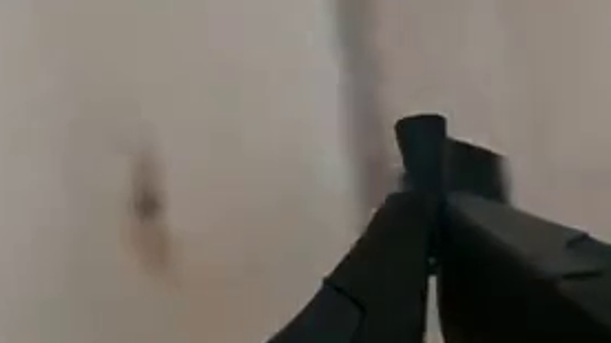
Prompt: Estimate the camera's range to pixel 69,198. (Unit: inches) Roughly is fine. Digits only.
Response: 7

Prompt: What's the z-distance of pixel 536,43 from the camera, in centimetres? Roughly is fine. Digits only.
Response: 18

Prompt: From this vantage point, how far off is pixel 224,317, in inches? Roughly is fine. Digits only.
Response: 7

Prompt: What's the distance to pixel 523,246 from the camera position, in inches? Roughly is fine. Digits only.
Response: 3

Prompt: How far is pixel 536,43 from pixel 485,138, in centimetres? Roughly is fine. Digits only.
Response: 3

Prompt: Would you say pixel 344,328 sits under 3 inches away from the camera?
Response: Yes

